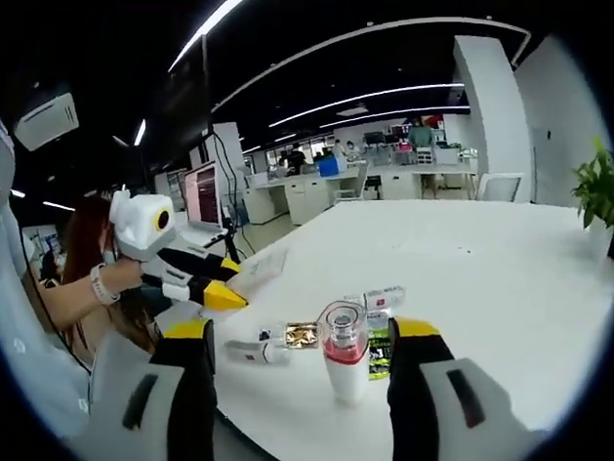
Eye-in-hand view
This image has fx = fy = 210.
Checking: how far is the small white tube at (251, 352) from my camera right now in mm?
290 millimetres
what depth is the green packet at (380, 352) at
Give it in mm.
265 millimetres
What is the Euclidean distance between the green packet at (380, 352) and the small white tube at (251, 352) in mm?
207 millimetres
What depth does the camera see the small bottle at (385, 296) at in mm?
362 millimetres
